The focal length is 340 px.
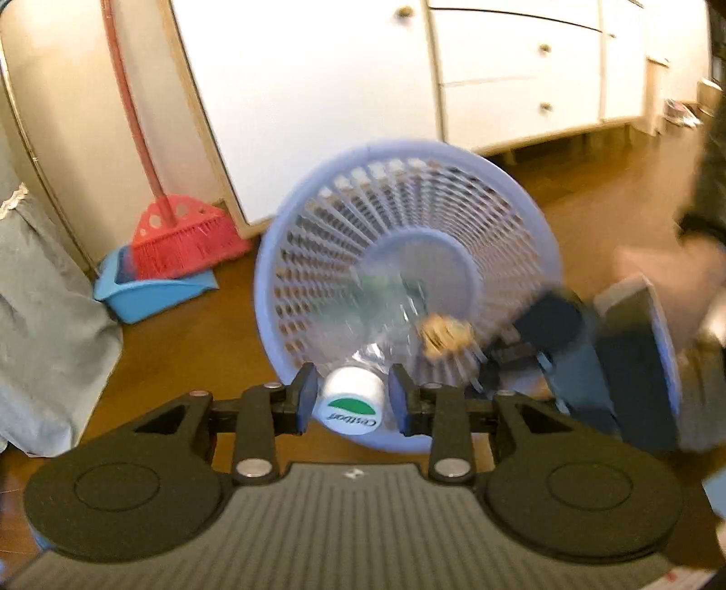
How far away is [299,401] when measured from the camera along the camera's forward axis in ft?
0.352

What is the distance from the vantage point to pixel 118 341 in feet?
1.800

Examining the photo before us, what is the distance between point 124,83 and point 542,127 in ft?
2.727

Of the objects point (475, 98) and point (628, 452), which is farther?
point (475, 98)

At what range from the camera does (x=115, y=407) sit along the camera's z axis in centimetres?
45.3

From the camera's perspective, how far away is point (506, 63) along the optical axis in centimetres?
46.9

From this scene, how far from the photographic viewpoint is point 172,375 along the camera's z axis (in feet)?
1.578

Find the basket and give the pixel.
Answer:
(268, 290)

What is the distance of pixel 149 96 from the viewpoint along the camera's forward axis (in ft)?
1.588

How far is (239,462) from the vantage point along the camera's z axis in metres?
0.065

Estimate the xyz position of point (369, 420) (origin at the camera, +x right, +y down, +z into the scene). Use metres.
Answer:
(0.003, 0.047, 0.134)

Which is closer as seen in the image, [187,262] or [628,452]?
[628,452]

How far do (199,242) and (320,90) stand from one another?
1.232 ft

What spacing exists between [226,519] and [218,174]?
48.7 centimetres

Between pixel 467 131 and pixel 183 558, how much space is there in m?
0.650

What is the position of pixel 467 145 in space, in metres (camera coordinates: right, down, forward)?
(0.191, -0.288, 0.563)

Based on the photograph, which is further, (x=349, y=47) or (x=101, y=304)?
(x=101, y=304)

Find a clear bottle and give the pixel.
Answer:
(358, 376)

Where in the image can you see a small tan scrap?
[444, 336]

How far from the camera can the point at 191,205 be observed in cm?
60.7
